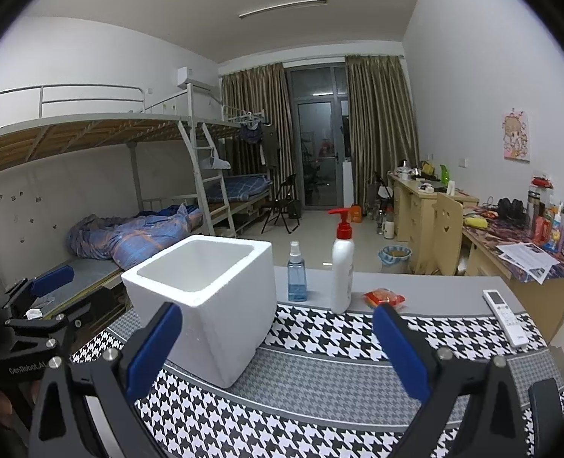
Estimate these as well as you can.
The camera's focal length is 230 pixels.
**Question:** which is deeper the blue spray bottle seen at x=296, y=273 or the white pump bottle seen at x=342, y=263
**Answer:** The blue spray bottle.

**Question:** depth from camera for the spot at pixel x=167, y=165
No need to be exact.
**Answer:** 283 centimeters.

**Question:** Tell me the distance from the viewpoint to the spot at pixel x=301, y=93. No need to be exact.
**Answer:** 361 centimeters.

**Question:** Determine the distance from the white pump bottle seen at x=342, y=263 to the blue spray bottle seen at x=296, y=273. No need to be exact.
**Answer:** 11 centimeters.

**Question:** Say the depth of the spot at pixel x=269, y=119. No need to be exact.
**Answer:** 374 centimeters.

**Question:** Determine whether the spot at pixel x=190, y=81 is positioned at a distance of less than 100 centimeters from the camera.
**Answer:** Nope.

